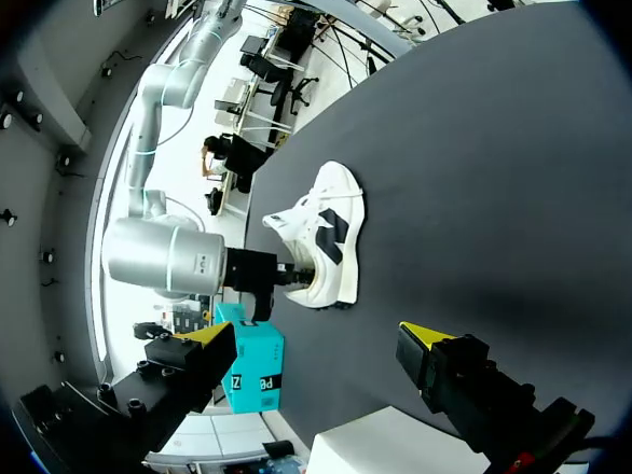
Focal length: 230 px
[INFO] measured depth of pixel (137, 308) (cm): 248.8
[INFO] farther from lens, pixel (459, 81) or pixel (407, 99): pixel (407, 99)
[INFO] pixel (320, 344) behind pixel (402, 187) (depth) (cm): 12.2
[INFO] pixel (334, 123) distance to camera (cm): 55.5
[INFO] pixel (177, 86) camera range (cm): 41.8
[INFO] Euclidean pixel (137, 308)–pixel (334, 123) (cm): 358.7
